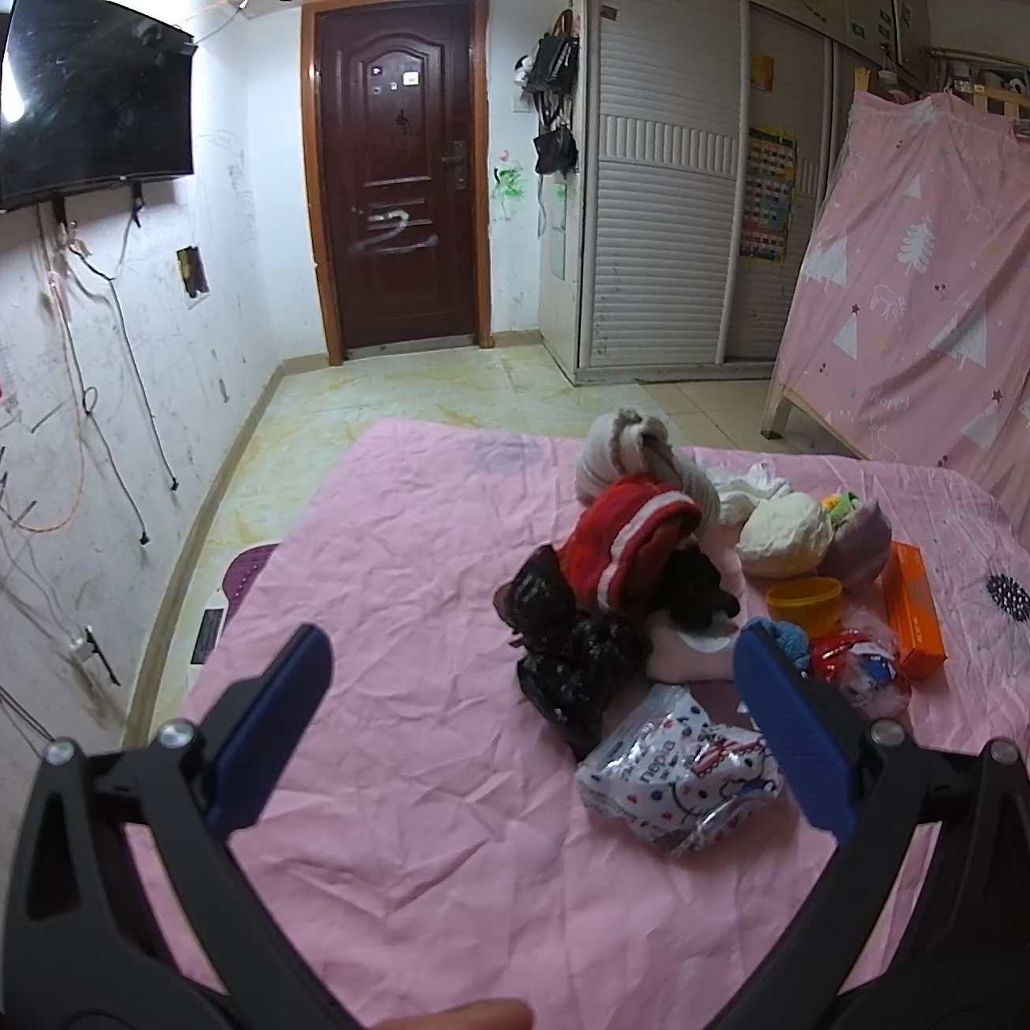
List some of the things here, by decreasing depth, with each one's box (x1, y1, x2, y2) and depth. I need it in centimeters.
1. dark red door: [319, 2, 476, 348], 187.9 cm
2. yellow plastic bowl: [765, 578, 842, 639], 20.2 cm
3. orange box: [883, 543, 947, 680], 20.2 cm
4. red striped cloth: [559, 474, 701, 616], 20.1 cm
5. black plastic bag: [495, 546, 646, 760], 18.6 cm
6. red plastic package: [811, 630, 910, 719], 16.8 cm
7. white patterned plastic bag: [576, 685, 784, 856], 14.2 cm

